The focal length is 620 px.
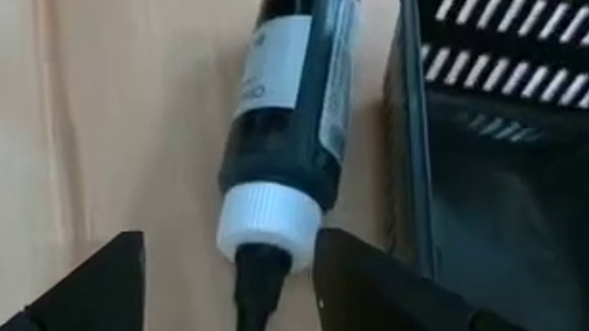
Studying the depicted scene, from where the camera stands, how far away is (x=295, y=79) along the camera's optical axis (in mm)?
182

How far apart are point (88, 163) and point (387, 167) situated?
9.8cm

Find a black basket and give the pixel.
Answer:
[570, 182]

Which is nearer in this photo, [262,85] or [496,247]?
[262,85]

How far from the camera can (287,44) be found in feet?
0.624

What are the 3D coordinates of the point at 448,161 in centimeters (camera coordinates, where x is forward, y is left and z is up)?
(22.2, -5.1, 0.1)

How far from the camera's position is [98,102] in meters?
0.202

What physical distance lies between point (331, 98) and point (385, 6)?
0.090 meters

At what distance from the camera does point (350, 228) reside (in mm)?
201

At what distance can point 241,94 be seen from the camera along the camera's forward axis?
0.619 feet

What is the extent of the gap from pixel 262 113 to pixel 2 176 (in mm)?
82

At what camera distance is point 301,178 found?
170mm

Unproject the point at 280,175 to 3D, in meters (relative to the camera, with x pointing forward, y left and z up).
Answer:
(0.169, 0.004, -0.003)

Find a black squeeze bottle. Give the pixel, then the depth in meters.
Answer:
[287, 123], 0.175 meters

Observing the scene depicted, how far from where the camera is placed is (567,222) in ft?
0.724

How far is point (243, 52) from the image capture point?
0.228 metres

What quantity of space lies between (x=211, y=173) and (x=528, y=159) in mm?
111

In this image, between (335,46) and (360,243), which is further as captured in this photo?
(335,46)

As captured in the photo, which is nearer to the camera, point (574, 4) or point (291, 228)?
point (291, 228)
